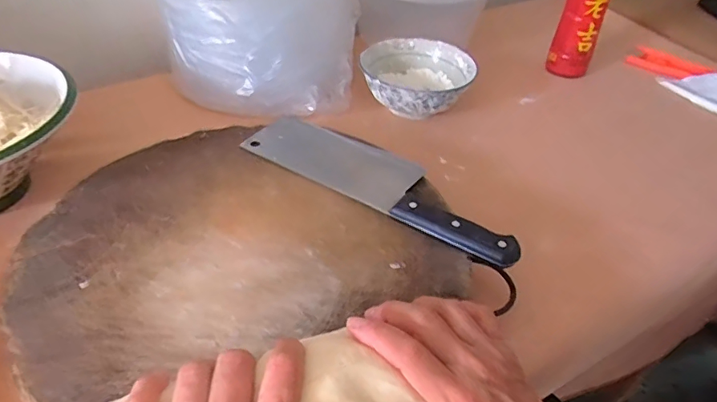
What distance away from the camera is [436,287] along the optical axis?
39.0 cm

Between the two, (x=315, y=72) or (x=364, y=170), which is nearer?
(x=364, y=170)

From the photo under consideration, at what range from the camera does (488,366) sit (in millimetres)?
295

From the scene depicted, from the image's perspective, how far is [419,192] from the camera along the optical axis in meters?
0.469

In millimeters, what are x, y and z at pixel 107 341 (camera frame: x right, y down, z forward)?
(-171, 96, 339)

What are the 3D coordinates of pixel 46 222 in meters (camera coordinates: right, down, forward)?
(-0.261, 0.018, 0.415)

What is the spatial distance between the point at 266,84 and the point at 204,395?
16.62 inches

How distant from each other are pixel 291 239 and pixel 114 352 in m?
0.155

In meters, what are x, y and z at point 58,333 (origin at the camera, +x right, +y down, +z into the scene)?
(-0.205, 0.091, 0.341)

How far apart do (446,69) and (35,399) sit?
0.580 meters

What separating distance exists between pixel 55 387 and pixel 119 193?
187mm

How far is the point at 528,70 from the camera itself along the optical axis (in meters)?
0.797

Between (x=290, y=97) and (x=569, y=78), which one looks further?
(x=569, y=78)

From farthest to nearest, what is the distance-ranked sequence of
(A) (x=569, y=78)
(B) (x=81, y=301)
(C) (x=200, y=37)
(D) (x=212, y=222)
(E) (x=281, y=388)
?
(A) (x=569, y=78), (C) (x=200, y=37), (D) (x=212, y=222), (B) (x=81, y=301), (E) (x=281, y=388)

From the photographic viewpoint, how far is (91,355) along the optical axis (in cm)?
33.1

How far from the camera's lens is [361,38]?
2.697ft

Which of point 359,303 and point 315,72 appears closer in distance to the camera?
point 359,303

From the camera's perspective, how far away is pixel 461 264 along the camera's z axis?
1.336ft

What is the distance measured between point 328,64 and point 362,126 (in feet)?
0.291

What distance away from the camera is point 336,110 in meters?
0.643

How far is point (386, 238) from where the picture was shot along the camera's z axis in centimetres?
42.5

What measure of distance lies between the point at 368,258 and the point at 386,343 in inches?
5.14

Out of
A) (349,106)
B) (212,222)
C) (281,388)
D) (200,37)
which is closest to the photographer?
(281,388)
